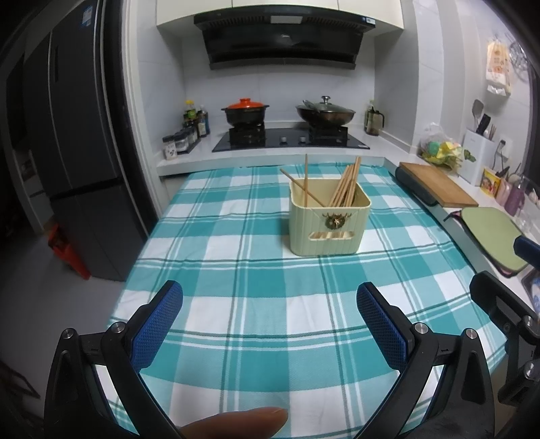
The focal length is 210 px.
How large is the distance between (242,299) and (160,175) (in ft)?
2.404

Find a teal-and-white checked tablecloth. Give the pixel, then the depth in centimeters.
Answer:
[236,270], 41.6 centimeters

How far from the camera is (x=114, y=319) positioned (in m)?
0.302

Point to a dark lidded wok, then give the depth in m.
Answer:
(326,113), 0.858 m

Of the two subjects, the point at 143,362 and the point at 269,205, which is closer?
the point at 143,362

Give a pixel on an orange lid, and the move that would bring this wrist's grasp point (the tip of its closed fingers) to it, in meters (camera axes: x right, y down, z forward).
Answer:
(245,104), offset (-0.112, -0.623, 0.781)

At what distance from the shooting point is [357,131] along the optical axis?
1.205 metres

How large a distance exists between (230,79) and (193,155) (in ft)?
2.055

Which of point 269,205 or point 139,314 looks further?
point 269,205

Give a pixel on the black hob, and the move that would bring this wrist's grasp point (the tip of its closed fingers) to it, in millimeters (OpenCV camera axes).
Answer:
(290, 140), offset (112, -445, 840)

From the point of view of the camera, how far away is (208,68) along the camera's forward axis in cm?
100.1

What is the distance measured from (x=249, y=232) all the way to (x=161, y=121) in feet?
2.471

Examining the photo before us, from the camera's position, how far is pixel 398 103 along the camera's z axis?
860 mm

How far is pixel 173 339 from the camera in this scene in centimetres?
28.9

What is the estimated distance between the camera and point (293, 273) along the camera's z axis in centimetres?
40.7

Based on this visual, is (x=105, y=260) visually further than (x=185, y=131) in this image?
Yes

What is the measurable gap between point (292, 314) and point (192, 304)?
7.18 inches

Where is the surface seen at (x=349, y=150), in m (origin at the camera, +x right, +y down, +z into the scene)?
(0.369, -0.333, 0.852)

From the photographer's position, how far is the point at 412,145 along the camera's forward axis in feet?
2.743

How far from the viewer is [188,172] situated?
0.832m

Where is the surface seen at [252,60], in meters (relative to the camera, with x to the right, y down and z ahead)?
(-0.095, -0.978, 0.965)
